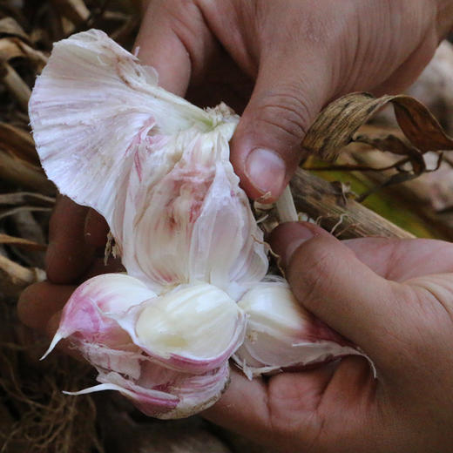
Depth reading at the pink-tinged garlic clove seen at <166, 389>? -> Around 29 cm.
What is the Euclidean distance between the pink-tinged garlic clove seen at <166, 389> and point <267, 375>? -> Around 5 cm.
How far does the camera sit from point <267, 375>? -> Around 33 cm.
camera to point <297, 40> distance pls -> Around 35 cm.
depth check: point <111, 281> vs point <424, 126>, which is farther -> Point <424, 126>.
